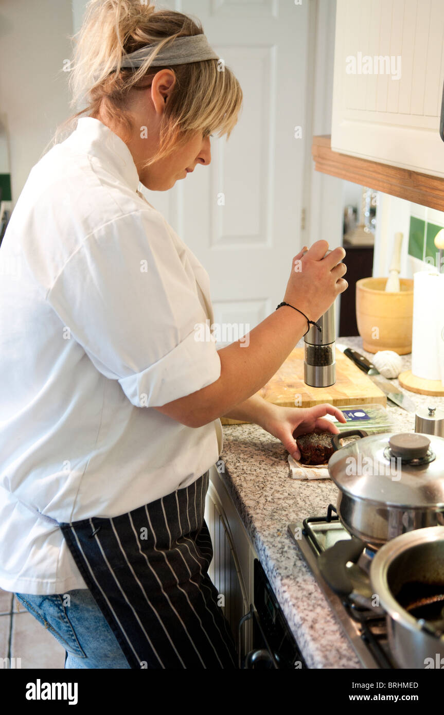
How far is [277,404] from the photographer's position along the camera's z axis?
4.71 feet

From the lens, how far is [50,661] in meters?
2.04

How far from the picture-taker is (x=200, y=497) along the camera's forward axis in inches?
43.6

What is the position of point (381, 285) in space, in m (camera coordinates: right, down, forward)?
(0.46, -0.21, 1.96)

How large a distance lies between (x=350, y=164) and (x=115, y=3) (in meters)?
0.64

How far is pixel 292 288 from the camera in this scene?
1.06m

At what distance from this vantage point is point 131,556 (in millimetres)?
973

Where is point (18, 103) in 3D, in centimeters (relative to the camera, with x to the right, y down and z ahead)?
(-89, -112, 296)

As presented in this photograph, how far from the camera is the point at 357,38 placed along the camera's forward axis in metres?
1.36

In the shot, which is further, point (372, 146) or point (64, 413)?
point (372, 146)

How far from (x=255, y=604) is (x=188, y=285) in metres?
0.57

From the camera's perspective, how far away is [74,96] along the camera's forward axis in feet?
3.47

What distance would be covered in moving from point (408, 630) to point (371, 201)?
143 inches

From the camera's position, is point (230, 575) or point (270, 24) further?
point (270, 24)

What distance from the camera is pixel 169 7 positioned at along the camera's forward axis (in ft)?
8.20

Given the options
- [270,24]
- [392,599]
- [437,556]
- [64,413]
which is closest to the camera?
[392,599]

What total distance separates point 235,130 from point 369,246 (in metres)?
1.33

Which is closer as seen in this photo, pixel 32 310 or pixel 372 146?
pixel 32 310

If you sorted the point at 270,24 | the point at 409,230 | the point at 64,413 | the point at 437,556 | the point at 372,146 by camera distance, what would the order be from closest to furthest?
the point at 437,556 → the point at 64,413 → the point at 372,146 → the point at 409,230 → the point at 270,24

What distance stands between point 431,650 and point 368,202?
367 cm

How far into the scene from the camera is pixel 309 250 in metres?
1.10

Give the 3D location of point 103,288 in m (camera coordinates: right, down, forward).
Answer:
(-0.14, -0.08, 0.82)
